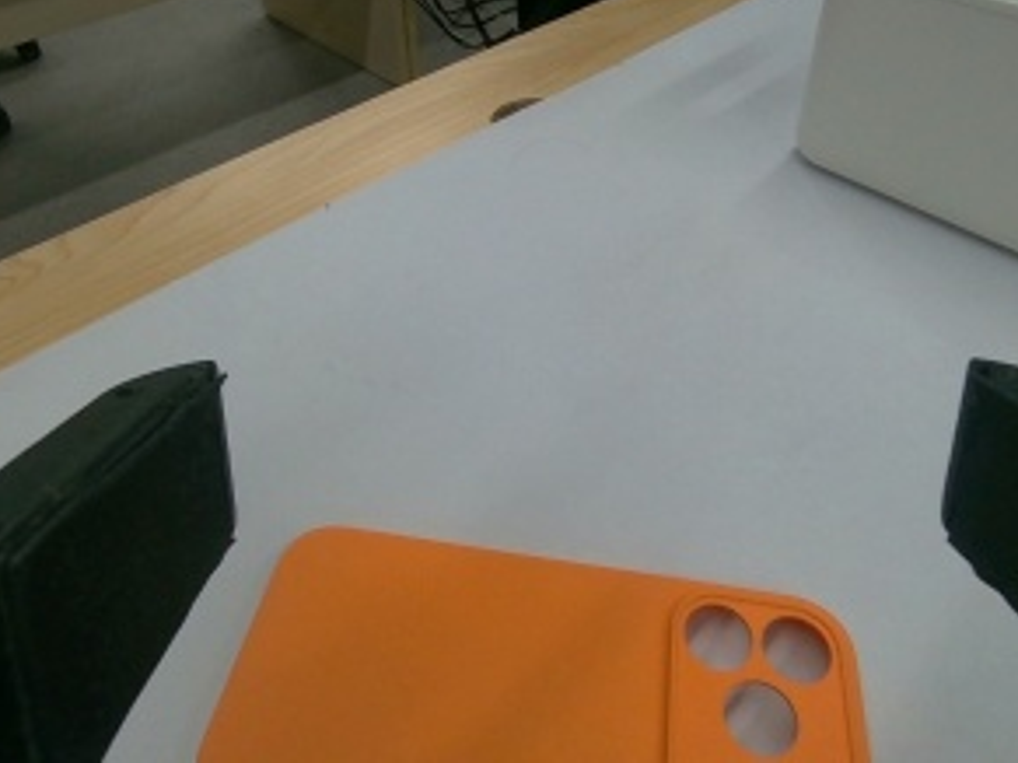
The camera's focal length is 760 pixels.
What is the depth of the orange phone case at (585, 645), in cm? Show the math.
Physical size ≈ 15.1 cm
Edge pixels: (243, 645), (848, 645)
Size in pixels = 848 - 243 = 605 px
Distance = focal length * physical size / size in pixels = 760 * 15.1 / 605 = 19.0 cm
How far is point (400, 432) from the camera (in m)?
0.251
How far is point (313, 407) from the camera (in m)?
0.258
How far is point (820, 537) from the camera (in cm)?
22.3
